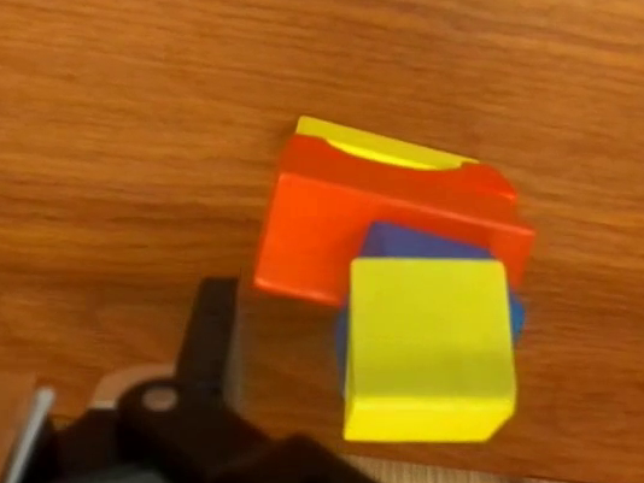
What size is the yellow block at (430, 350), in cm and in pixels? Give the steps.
Physical size ≈ 3.9 cm
Opposite edges: (429, 441), (432, 259)
Size in pixels = √((432 - 429)² + (441 - 259)²) = 182 px
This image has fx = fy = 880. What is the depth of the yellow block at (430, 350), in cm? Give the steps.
Distance = focal length × physical size / size in pixels = 880 × 3.9 / 182 = 18.9 cm
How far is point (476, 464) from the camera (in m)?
0.328
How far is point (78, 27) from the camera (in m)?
0.276
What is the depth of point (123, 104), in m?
0.284
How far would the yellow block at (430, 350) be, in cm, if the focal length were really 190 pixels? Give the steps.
Distance = focal length × physical size / size in pixels = 190 × 3.9 / 182 = 4.1 cm
